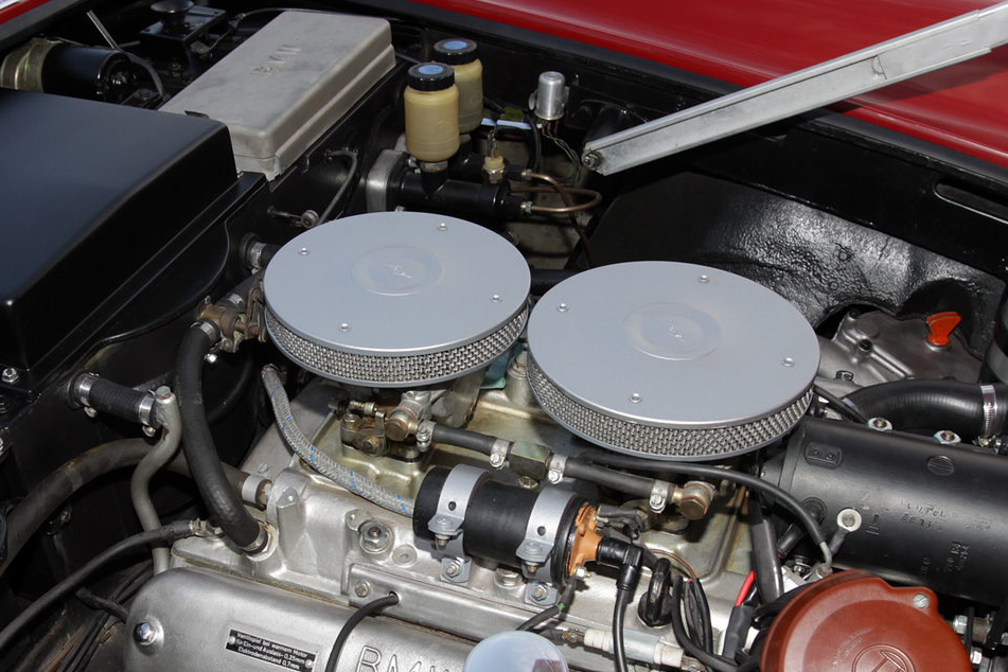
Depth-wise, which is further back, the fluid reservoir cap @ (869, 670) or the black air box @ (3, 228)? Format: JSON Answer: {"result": "black air box"}
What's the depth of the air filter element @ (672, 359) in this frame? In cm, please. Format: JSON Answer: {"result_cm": 89.1}
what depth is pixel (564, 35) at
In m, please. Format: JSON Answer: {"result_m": 1.325}
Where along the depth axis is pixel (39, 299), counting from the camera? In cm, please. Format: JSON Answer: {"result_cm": 93.9}
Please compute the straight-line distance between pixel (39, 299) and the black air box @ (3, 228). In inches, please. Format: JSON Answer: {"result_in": 3.5}
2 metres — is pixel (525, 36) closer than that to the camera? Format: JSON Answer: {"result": true}
